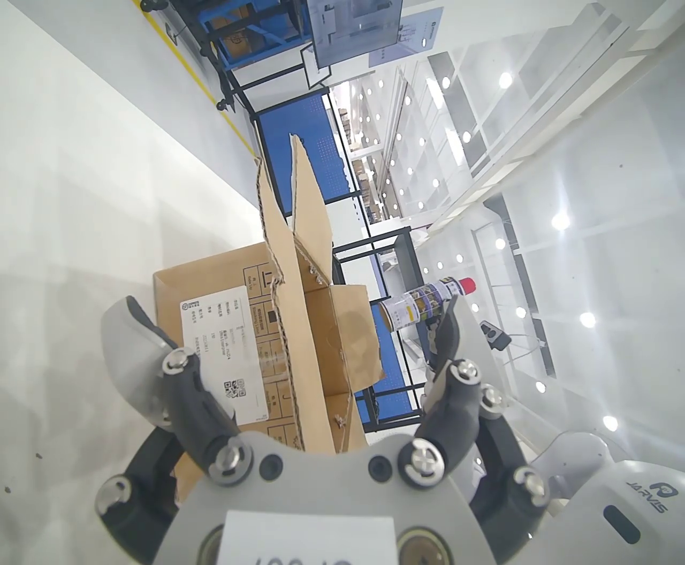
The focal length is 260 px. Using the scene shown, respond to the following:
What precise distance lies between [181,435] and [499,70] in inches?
220.63

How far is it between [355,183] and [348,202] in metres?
0.276

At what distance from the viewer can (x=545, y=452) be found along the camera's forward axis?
555mm

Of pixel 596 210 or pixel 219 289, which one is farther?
pixel 596 210

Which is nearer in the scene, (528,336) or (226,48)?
(226,48)

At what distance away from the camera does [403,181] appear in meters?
6.299

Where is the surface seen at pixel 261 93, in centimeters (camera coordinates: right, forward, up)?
(-82.1, 311.7, 242.9)

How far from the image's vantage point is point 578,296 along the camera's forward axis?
12.316 ft

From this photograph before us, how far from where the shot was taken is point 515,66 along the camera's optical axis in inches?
135.40

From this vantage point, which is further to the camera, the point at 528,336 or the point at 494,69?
the point at 528,336

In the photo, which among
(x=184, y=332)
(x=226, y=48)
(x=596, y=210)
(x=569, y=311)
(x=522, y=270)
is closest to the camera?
(x=184, y=332)

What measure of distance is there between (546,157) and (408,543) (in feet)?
17.822

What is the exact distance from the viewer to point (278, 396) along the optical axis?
0.682 ft

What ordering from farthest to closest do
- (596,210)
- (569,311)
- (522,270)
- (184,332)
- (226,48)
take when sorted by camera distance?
1. (522,270)
2. (569,311)
3. (596,210)
4. (226,48)
5. (184,332)

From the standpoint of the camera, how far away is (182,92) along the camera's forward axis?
1.710 metres

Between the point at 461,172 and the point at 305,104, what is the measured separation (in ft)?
11.112

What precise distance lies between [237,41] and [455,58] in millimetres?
3497

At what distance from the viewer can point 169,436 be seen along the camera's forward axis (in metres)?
0.080

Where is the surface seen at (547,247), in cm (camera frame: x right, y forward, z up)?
(362.8, 406.7, 64.5)

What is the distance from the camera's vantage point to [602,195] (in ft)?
10.395

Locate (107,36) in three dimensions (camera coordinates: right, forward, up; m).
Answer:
(-1.040, 1.057, 1.186)

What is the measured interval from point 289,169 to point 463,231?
14.417 feet

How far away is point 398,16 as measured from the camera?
2094 millimetres
